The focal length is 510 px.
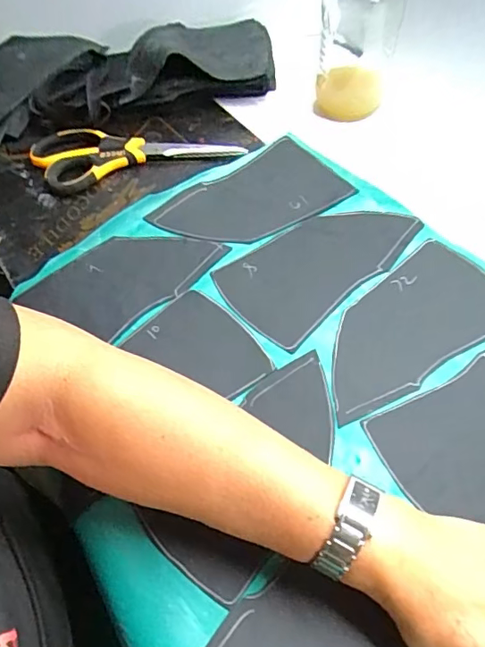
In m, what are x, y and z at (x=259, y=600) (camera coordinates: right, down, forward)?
(0.010, 0.162, 0.292)

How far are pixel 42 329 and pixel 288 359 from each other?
0.177 m

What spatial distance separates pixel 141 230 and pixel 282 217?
127 mm

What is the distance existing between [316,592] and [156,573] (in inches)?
3.78

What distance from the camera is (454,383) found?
1.187ft

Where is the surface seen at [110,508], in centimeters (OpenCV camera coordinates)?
(-8.5, 12.0, 32.8)

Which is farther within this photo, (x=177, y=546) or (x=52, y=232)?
(x=52, y=232)

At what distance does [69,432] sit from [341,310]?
0.223 meters

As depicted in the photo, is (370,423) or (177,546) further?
(370,423)

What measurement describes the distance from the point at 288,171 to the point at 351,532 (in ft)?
1.121

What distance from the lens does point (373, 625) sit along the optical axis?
0.280 m

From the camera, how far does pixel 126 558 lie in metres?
0.311

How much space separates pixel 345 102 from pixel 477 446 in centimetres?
37.0

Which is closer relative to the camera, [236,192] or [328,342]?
[328,342]

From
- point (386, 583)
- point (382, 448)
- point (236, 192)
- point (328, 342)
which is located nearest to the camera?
point (386, 583)

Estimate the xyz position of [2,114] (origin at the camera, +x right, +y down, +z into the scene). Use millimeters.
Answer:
(-258, -224, 573)

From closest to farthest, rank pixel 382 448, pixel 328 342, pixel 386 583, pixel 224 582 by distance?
pixel 386 583 < pixel 224 582 < pixel 382 448 < pixel 328 342

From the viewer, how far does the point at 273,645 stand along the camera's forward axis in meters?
0.278

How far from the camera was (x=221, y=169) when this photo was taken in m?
0.500

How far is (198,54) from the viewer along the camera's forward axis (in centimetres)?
58.1

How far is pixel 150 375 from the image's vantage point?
29.2 centimetres

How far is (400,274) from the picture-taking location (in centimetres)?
41.4

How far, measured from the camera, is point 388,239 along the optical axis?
16.90 inches
